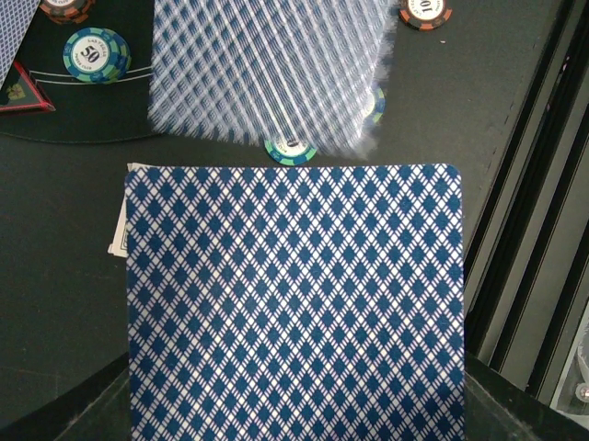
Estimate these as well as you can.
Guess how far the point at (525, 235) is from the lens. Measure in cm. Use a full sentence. The point at (525, 235) has a depth from the camera of 25.5 cm.
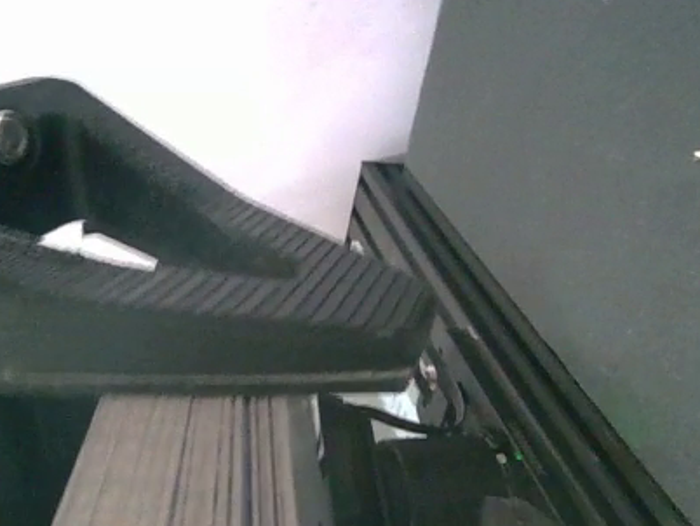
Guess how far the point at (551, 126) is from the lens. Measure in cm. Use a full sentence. The point at (551, 126) has a depth from the camera of 33.1 cm.
